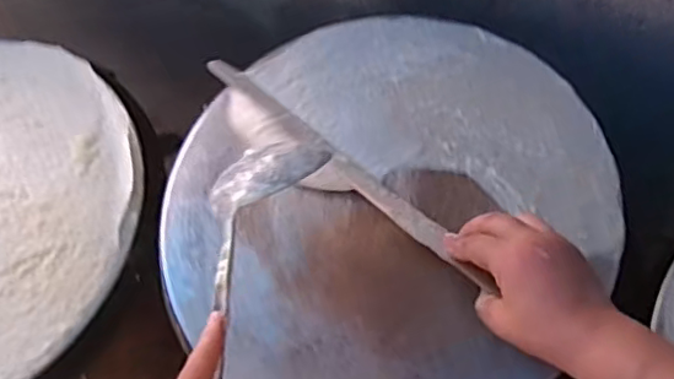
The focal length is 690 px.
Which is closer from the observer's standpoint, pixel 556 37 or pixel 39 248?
pixel 39 248

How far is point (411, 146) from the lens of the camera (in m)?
0.581

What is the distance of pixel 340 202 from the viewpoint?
1.859ft

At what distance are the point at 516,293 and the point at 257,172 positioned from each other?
7.32 inches

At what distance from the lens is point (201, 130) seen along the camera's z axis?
633 millimetres

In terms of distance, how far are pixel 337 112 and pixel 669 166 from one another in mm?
459

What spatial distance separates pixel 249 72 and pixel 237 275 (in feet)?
0.636

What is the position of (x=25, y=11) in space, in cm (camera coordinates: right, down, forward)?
(-38.7, -22.2, 90.0)

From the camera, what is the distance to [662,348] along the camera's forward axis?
0.396 metres

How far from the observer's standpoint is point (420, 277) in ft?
1.723

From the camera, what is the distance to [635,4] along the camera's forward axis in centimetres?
66.8

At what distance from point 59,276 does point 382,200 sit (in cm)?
27.6

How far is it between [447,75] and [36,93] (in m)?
0.390

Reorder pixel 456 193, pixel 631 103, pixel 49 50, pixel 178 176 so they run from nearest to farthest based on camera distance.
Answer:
pixel 456 193 < pixel 178 176 < pixel 49 50 < pixel 631 103

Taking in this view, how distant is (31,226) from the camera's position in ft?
2.014

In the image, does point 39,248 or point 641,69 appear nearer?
point 39,248

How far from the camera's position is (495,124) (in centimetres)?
58.3

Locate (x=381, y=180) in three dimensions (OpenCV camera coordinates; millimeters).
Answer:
(37, -7, 570)

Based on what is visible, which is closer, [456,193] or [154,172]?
[456,193]

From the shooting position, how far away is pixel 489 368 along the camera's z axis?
508 millimetres

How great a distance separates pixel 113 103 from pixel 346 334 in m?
0.322

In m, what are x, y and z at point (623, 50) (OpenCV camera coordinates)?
(0.308, -0.149, 0.727)

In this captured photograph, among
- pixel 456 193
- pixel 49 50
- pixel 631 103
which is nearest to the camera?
pixel 456 193
